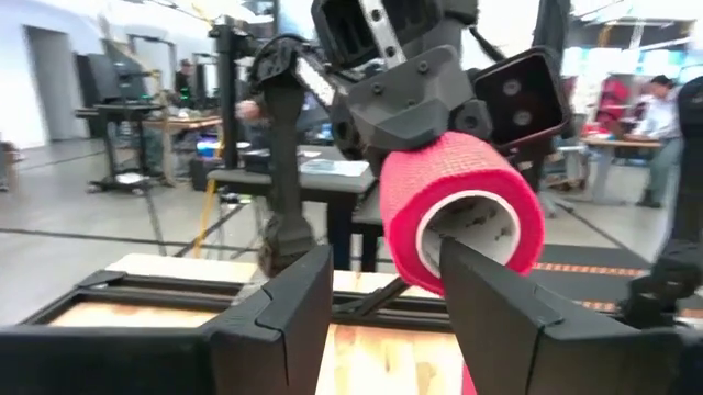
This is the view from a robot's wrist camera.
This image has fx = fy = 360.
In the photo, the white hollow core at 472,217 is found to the right of the gripper.
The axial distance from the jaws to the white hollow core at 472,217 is 7 mm.
